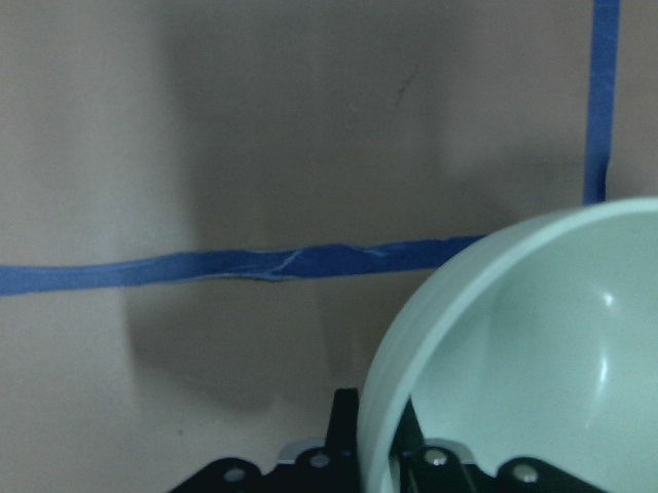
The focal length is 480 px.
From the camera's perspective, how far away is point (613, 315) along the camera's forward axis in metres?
0.15

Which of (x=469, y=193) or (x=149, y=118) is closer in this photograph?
(x=149, y=118)

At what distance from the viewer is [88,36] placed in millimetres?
130

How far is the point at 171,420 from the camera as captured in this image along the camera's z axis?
0.509 ft

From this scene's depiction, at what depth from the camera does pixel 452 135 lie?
0.15 m

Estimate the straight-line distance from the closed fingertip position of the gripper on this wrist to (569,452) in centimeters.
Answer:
6.9

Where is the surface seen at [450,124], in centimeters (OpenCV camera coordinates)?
(3.8, -4.0, 15.3)

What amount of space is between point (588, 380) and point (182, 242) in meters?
0.14

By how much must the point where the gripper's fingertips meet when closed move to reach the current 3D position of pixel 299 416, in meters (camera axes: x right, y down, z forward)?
(-0.023, -0.001, 0.001)

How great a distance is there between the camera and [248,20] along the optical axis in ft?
0.45

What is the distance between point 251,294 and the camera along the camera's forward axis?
0.15 meters

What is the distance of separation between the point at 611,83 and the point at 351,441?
14.3cm

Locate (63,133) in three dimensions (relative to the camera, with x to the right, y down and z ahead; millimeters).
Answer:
(-76, -33, 134)

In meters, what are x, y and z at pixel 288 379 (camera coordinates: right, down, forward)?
(-0.014, 0.044, 0.158)

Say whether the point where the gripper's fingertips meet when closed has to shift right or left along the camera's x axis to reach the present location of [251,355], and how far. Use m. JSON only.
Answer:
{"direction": "left", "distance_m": 0.039}

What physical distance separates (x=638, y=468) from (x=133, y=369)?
0.552 feet

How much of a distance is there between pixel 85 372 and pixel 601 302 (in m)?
0.17

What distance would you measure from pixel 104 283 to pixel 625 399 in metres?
0.17

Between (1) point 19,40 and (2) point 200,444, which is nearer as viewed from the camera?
(1) point 19,40

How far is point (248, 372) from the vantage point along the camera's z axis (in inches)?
6.13

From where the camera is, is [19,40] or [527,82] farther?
[527,82]

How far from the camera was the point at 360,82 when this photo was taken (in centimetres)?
14.5

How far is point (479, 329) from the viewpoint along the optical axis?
6.13 inches

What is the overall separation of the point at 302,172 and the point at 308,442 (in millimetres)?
78
